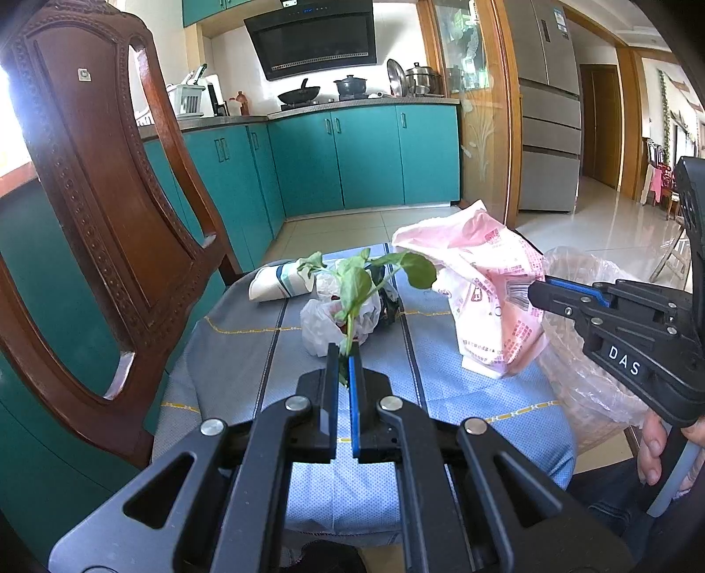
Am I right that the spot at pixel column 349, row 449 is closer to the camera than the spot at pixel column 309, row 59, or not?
yes

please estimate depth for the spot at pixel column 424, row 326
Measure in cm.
31

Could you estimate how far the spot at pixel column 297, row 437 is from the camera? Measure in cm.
7

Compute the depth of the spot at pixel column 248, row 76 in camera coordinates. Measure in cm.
170

